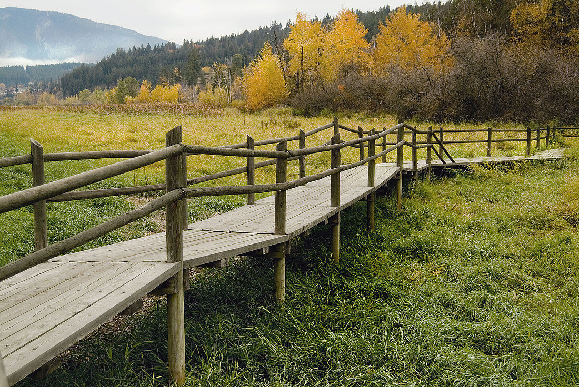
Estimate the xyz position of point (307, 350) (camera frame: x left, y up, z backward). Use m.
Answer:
(-0.17, -1.48, -4.20)

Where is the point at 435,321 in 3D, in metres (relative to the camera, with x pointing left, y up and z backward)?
(-1.57, -1.38, -4.80)

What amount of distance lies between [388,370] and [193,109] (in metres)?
30.1

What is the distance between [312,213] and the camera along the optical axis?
569 centimetres

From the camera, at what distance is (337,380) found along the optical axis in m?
3.84

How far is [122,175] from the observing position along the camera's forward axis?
1059cm

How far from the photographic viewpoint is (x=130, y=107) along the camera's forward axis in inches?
1293

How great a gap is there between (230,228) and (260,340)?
1.37 m

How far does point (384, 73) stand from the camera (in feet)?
106

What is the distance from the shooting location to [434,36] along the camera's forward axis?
134 feet

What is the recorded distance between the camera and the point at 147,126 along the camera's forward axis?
20078mm

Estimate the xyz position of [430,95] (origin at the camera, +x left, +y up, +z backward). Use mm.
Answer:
(-8146, 5649, -25750)

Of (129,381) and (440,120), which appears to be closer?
(129,381)

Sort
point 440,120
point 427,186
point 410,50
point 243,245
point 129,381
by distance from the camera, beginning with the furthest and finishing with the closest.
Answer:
point 410,50 > point 440,120 > point 427,186 > point 243,245 > point 129,381

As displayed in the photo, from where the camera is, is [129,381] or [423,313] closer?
[129,381]

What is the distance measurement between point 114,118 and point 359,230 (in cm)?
2261

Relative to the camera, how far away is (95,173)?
254cm

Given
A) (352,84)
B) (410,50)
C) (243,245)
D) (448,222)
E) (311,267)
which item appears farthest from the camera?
(410,50)

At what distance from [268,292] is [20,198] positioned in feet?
11.0

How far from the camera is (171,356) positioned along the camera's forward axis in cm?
340

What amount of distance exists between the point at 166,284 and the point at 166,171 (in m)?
0.85

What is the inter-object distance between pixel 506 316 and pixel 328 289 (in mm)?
1989

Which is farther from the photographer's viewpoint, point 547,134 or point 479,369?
point 547,134
